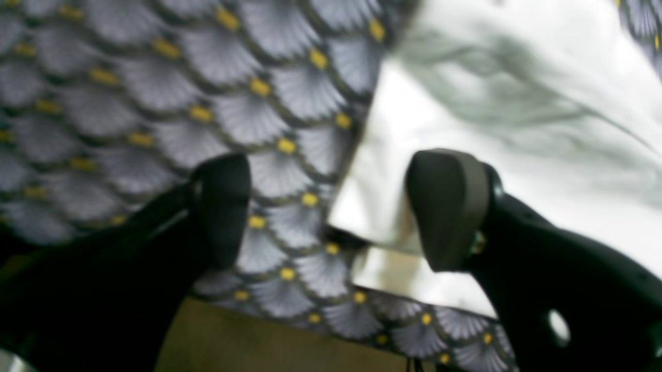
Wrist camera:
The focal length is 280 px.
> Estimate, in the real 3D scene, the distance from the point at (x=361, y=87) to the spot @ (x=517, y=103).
7.0 cm
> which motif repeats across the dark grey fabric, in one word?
scallops
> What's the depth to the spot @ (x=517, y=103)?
12.5 cm
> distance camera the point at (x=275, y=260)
14.6 cm
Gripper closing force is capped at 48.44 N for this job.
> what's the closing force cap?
48.44 N
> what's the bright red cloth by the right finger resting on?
It's white, not red; on patterned fabric
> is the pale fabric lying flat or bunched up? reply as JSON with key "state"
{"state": "bunched up"}
